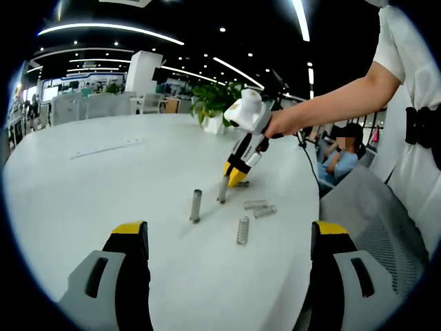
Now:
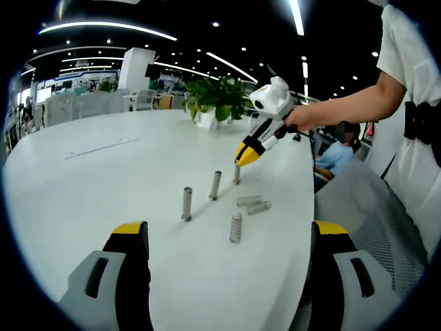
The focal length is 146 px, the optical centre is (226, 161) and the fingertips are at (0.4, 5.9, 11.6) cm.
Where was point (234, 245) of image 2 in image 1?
[241, 248]
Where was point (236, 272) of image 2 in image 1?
[241, 274]
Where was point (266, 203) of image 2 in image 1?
[272, 207]
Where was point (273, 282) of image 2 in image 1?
[276, 284]
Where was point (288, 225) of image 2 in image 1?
[293, 229]
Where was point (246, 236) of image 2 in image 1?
[252, 238]
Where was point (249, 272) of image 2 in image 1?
[254, 274]
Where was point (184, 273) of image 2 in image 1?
[190, 274]
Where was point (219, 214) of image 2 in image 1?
[227, 216]
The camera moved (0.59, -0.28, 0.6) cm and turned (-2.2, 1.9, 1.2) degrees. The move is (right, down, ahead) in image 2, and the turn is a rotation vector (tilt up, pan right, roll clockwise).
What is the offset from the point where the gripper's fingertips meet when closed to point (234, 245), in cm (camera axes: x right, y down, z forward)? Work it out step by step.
Match in image 1: (241, 248)
Lens distortion: too large to triangulate
Estimated depth ≈ 18.5 cm
Right of the camera ≈ 1.1 cm
Down from the camera ≈ 12.2 cm
From the fingertips = (right, down, depth) - fingertips = (1.1, 12.2, 18.5) - (0.4, 5.9, 11.6) = (0.7, 6.3, 6.9) cm
Would closing now pinch that exact spot? no
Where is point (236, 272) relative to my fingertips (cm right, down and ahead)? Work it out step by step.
Match in image 1: (241, 274)
Lens distortion: too large to triangulate
Estimated depth ≈ 14.5 cm
Right of the camera ≈ 1.1 cm
Down from the camera ≈ 14.1 cm
From the fingertips = (right, down, depth) - fingertips = (1.1, 14.1, 14.5) - (0.4, 5.9, 11.6) = (0.7, 8.2, 2.9) cm
Would closing now pinch that exact spot? no
